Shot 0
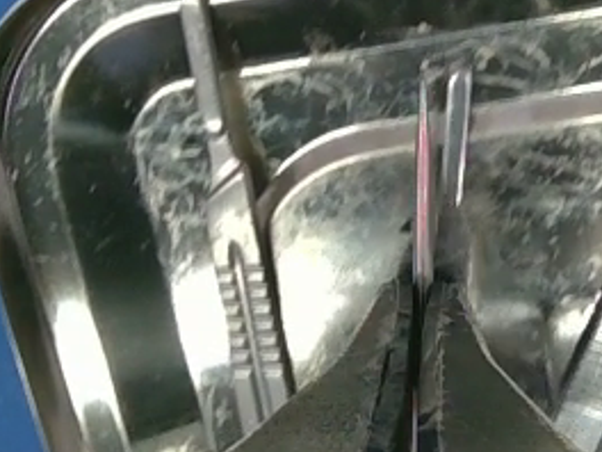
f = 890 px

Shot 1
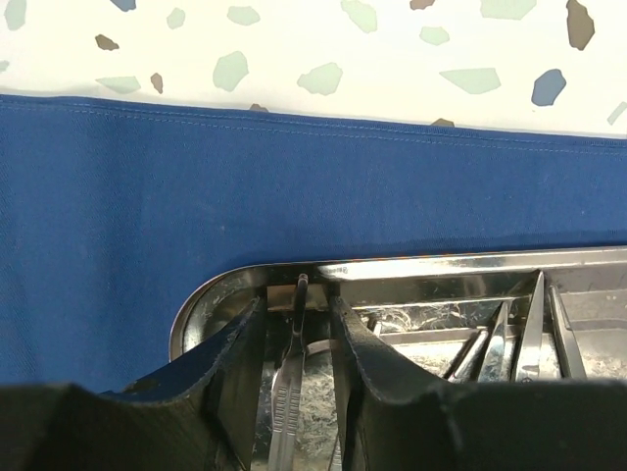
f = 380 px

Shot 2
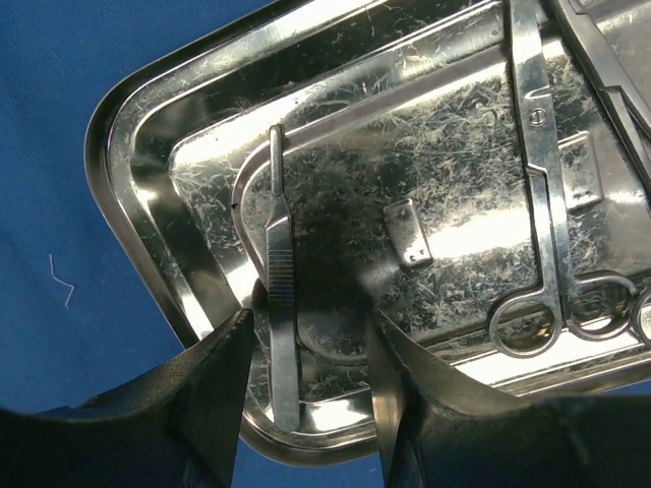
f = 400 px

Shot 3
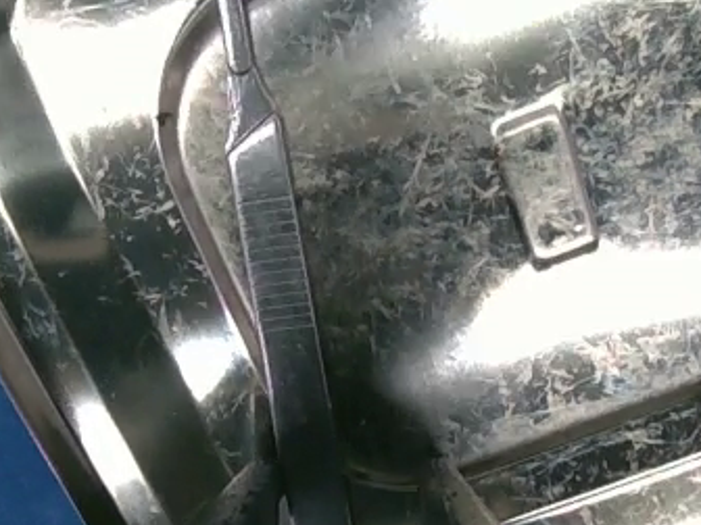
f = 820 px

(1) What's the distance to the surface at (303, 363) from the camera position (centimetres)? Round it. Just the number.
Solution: 13
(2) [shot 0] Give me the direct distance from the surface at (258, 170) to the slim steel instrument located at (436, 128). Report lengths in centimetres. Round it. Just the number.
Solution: 3
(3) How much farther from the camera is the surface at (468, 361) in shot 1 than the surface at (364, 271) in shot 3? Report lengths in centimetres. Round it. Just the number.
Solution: 3
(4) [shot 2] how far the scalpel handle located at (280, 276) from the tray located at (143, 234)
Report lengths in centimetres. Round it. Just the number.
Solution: 5
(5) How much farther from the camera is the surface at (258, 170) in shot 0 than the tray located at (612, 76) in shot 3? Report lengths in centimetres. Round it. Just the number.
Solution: 3
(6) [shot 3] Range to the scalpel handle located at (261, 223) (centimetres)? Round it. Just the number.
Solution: 13
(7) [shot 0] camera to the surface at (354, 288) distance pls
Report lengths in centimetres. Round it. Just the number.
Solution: 16
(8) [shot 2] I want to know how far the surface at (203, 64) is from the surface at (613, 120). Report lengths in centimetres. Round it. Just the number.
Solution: 13
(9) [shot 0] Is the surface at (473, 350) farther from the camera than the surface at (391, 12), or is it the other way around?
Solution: surface at (391, 12)
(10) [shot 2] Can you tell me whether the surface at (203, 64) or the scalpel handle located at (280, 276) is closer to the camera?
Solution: surface at (203, 64)
